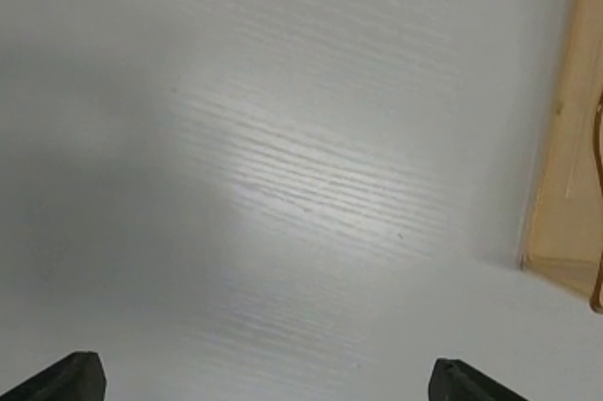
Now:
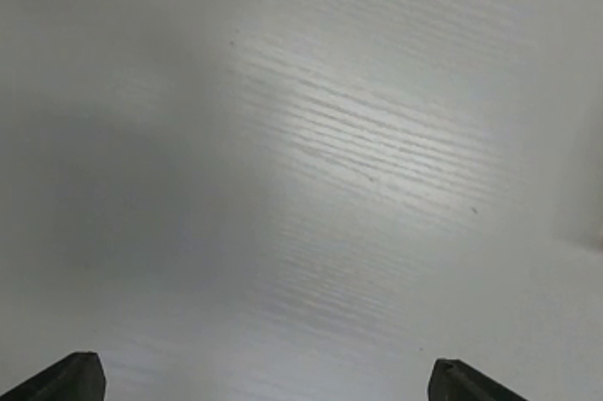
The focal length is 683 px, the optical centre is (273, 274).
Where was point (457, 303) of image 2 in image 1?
[389, 321]
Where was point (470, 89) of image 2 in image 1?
[390, 127]
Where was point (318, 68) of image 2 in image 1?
[253, 111]
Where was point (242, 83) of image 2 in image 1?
[185, 126]
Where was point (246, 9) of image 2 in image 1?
[186, 60]
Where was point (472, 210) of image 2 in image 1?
[398, 235]
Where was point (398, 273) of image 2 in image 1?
[334, 296]
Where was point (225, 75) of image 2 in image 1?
[169, 118]
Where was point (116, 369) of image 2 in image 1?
hidden
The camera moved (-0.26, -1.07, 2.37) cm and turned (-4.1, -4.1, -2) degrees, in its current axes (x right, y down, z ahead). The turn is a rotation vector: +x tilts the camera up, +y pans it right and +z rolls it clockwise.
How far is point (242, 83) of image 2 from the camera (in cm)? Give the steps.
Match in image 1: (185, 126)
Lens distortion: small
With the camera's turn undone = (185, 126) rotated by (4.1, 4.1, 2) degrees = (239, 73)
Shift in y = 73 - 83 = -10 px
Pixels from centre = 73 - 274 = -201 px
Depth = (focal length · move down - pixels from centre · move ahead) / shift = (683 · (-1.07) - (-201) · 2.37) / (-10) = (-730.81 - (-476.37)) / (-10) = -254.44 / (-10) = 25.4 cm
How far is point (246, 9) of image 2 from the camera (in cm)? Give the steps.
Match in image 1: (186, 60)
Lens distortion: small
With the camera's turn undone = (186, 60) rotated by (4.1, 4.1, 2) degrees = (242, 4)
Shift in y = 4 - 9 = -5 px, too small to triangulate
Estimated depth ≈ 25.6 cm
